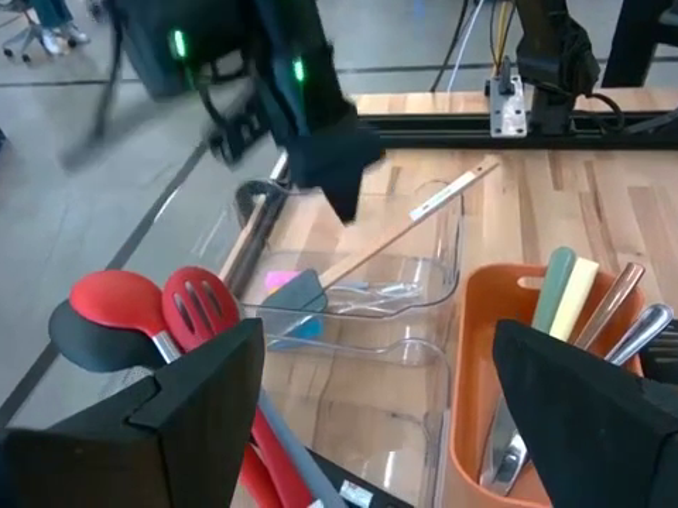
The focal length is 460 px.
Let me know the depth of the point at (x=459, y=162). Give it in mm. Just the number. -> 669
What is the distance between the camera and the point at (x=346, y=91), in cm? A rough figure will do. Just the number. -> 283
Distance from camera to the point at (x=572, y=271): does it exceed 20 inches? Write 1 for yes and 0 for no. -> 0
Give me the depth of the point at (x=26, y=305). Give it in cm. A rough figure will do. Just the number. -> 184
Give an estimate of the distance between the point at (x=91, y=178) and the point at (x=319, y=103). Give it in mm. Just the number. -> 2562
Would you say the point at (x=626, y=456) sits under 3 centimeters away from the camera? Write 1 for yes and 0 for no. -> 0
